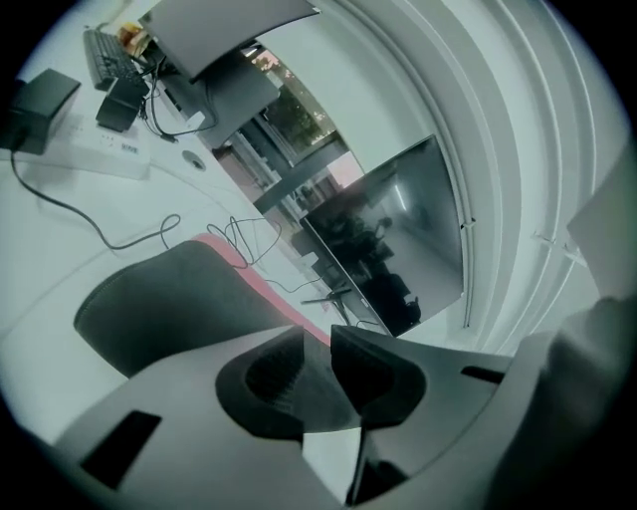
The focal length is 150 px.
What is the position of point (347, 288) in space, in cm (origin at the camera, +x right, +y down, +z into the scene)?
(10.0, 12.3, 50.7)

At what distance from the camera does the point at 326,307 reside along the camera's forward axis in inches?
18.13

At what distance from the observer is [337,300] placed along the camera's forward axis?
0.523 m

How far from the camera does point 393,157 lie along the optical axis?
0.871 ft

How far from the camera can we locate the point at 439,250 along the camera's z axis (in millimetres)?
376

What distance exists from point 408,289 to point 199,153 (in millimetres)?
712

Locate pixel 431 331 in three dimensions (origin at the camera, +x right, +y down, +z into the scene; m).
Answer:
(1.273, 0.889, 1.366)

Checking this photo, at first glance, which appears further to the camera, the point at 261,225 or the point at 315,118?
the point at 315,118

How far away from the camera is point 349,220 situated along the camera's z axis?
32.2 cm

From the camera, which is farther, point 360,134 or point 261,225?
point 360,134

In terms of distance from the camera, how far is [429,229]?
344mm

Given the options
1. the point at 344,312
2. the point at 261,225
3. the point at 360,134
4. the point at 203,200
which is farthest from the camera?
the point at 360,134

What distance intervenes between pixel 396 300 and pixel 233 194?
0.577 metres

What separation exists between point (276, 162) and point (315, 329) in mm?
737

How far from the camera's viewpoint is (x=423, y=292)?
17.71 inches

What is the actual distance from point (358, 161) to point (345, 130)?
154 millimetres

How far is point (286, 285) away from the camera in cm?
33.2

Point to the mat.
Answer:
[169, 298]
